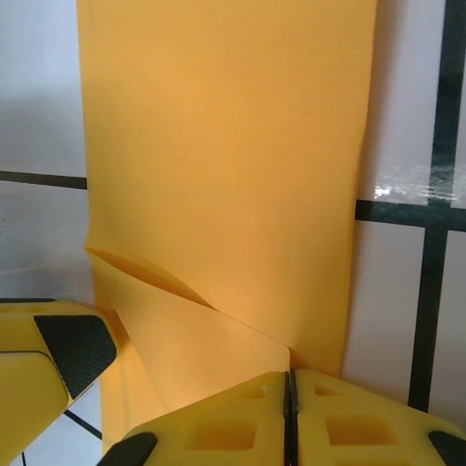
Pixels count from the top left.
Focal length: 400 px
does the paper seen at x=223, y=151 fall within 0.03 m of gripper tips
Return a boolean. Answer: False
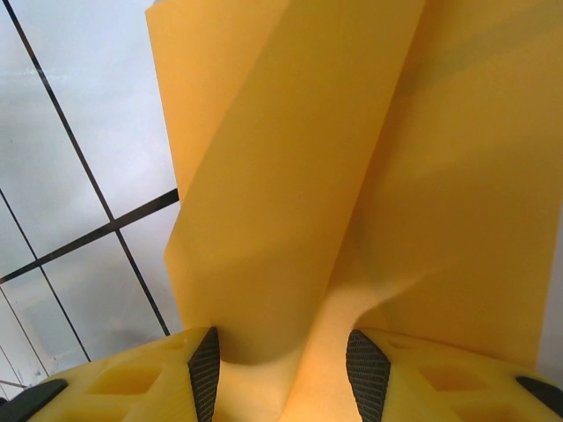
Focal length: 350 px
does the paper seen at x=290, y=176 fall within 0.094 m of gripper tips
Return a boolean. Answer: True
